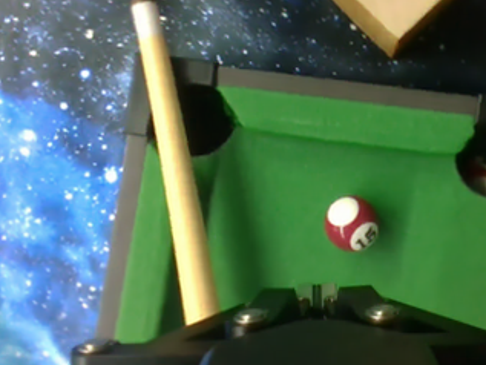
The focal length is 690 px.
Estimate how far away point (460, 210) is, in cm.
32.4
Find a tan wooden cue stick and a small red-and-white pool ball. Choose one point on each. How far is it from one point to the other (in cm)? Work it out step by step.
Tan wooden cue stick: at (174, 187), depth ≈ 29.9 cm
Small red-and-white pool ball: at (354, 224), depth ≈ 30.1 cm
Offset across the image ≈ 8.0 cm
Depth offset = 30.1 − 29.9 = 0.2 cm
Straight-line distance = √(offset across the image² + depth offset²) = √(8.0² + 0.2²) = 8.0 cm
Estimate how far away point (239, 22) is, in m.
0.387
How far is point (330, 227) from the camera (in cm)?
30.7
